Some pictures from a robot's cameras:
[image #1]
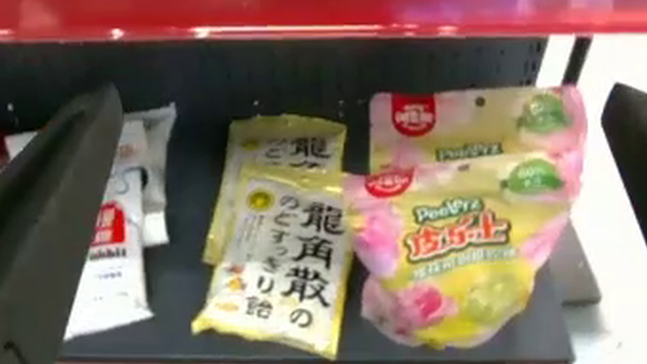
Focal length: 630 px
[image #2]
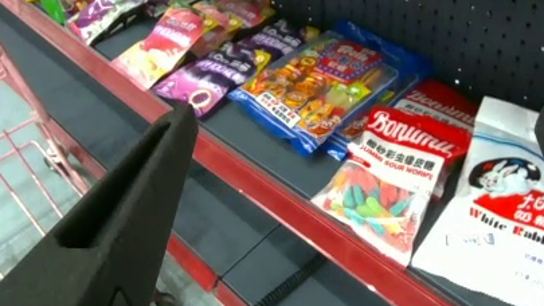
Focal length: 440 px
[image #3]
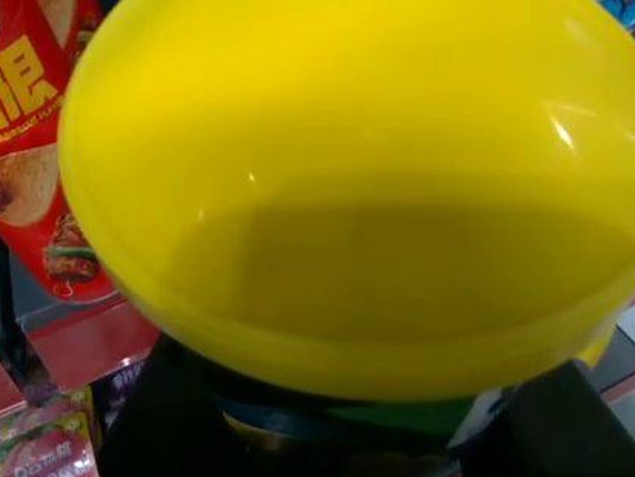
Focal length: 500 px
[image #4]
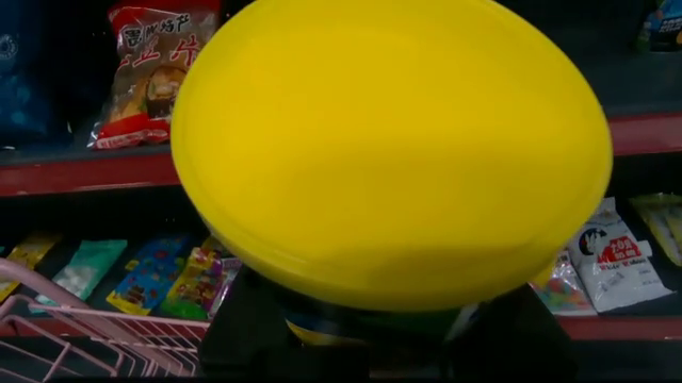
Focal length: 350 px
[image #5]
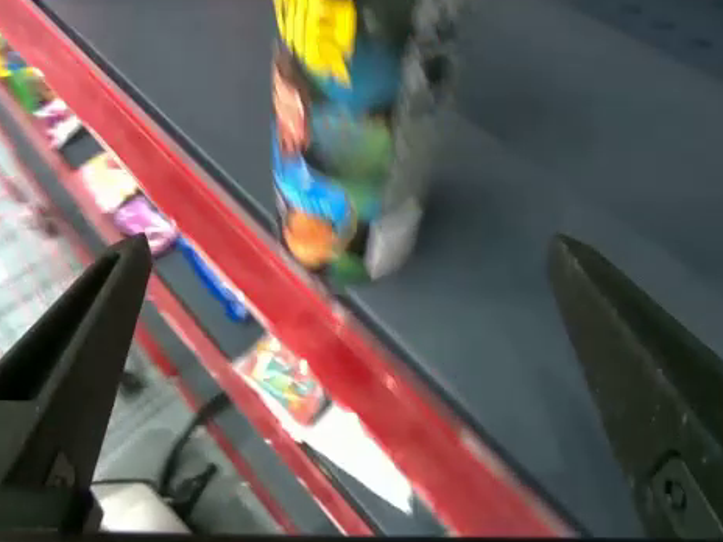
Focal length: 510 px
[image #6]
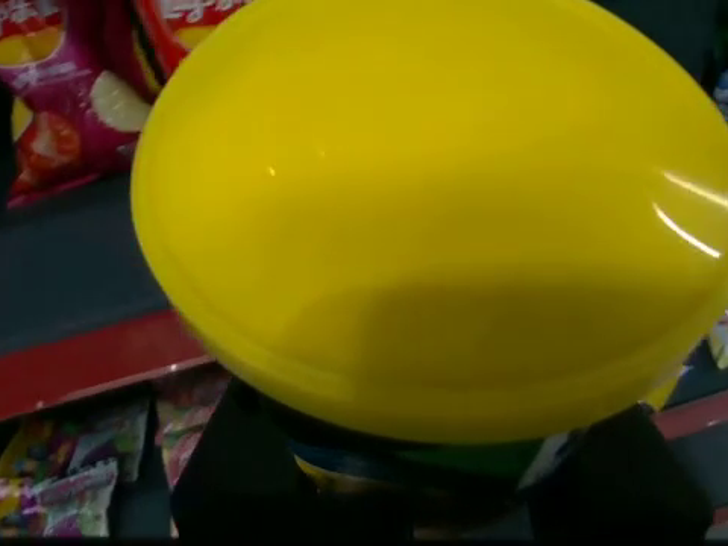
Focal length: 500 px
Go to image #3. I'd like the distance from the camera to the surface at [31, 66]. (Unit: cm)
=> It's about 17.2 cm away.
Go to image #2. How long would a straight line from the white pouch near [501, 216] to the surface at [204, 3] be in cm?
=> Roughly 61.8 cm in a straight line.
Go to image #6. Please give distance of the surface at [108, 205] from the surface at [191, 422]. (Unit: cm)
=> That's roughly 38.0 cm.
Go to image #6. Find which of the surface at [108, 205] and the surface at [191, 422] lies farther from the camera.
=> That's the surface at [191, 422].
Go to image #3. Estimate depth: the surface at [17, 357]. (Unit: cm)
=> It's 25.5 cm away.
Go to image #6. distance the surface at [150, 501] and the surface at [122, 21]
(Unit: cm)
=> Around 57.1 cm, point to point.
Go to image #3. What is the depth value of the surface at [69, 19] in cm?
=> It's about 29.9 cm away.
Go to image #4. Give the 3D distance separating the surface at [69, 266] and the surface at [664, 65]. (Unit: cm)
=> roughly 124.7 cm
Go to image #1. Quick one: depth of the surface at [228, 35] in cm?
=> Looks like 23.6 cm.
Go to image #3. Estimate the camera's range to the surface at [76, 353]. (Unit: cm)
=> Maybe 25.8 cm.
